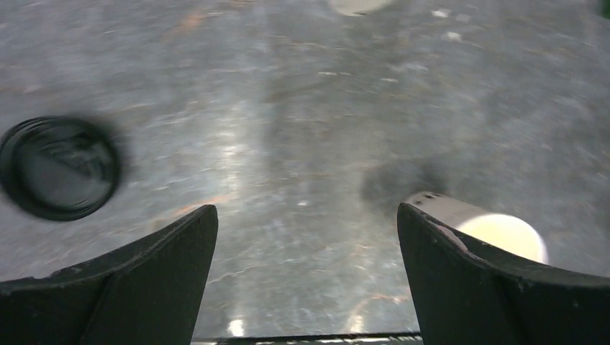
how far left-right is the black lid seen at [60, 163] relative to the hand
Answer: Left: 22.3 cm.
Along the direction of approach, how far does the black lid seen at [60, 163] lie ahead of the tips?
Answer: About 10.5 cm.
Robot, is the paper cup seen at [503, 230] under 9.7 cm from your finger tips? (Y/N)
Answer: N.
